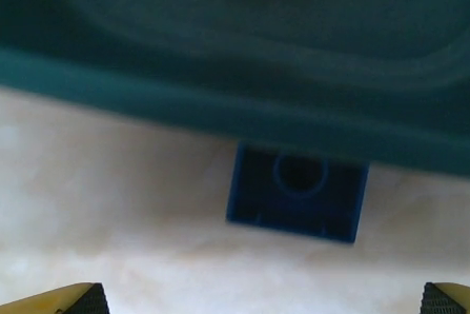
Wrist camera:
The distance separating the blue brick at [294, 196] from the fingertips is 2.6 centimeters.
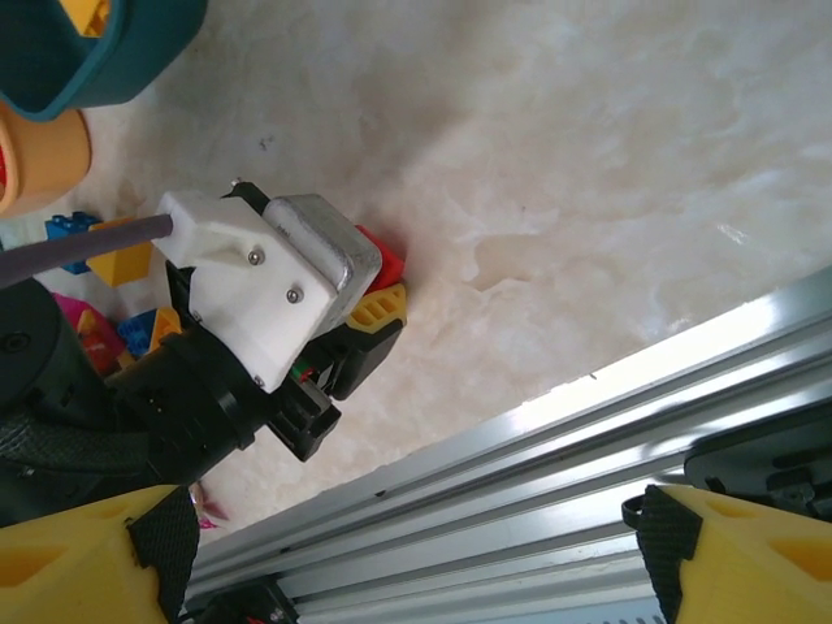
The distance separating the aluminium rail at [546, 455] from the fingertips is 22.1 centimeters.
